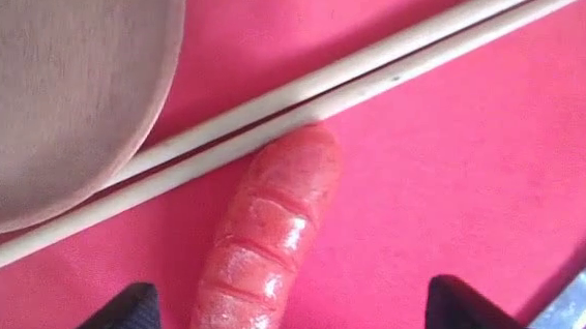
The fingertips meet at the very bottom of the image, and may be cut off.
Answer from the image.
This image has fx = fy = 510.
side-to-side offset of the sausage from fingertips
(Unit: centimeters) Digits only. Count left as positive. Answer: +0.9
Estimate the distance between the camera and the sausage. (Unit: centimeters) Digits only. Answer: 14.9
